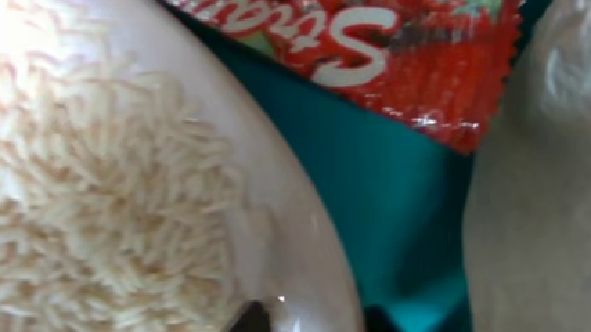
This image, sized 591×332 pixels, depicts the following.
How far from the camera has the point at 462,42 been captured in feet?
0.204

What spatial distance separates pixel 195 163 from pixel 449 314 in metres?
0.066

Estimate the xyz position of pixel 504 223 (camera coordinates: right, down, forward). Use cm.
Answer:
(3.6, 1.0, 7.6)

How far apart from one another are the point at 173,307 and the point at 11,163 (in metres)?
0.039

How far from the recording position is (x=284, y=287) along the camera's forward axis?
3.61 inches

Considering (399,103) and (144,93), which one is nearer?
(399,103)

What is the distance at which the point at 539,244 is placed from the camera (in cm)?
6.9

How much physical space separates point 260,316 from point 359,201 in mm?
30

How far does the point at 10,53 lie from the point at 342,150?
0.200ft

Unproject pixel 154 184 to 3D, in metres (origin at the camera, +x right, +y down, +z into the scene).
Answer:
(-0.026, 0.003, 0.084)

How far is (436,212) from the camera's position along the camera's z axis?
94mm

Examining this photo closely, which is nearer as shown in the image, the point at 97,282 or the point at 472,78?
the point at 472,78

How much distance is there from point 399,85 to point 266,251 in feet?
0.149

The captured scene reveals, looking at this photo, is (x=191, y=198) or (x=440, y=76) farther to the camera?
(x=191, y=198)

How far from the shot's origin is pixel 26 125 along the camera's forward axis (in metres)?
0.079

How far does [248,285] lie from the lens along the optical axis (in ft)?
0.299

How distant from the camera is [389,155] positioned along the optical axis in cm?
9.0

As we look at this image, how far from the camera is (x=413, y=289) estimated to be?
0.099m

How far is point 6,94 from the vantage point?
3.10 inches

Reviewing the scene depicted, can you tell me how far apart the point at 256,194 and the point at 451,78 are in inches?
1.68

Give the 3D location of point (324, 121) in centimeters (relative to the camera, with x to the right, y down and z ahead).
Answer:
(0.6, -0.9, 8.8)
